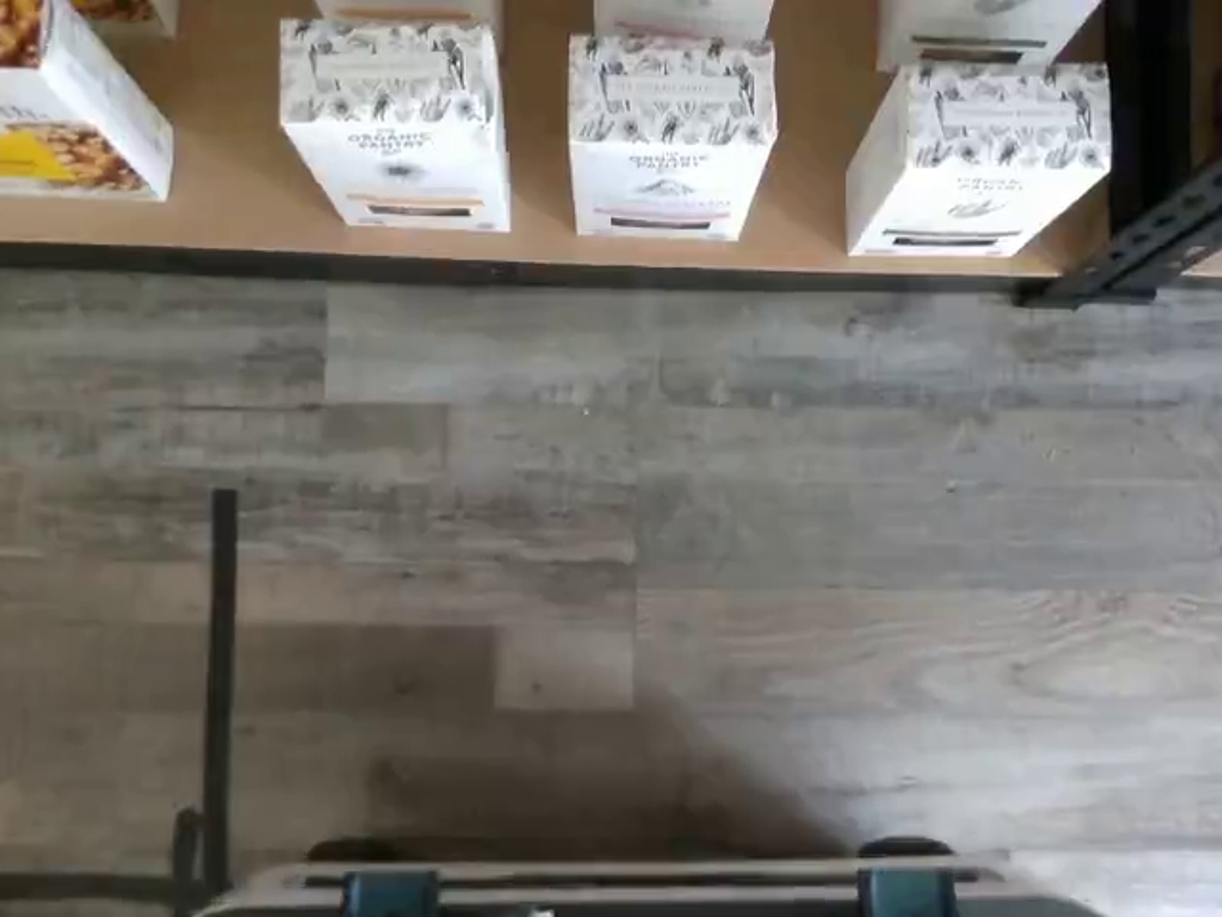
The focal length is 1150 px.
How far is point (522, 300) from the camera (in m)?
0.915
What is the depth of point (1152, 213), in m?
0.736
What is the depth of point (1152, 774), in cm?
88.3
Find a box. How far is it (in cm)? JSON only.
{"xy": [974, 157], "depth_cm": 67.0}
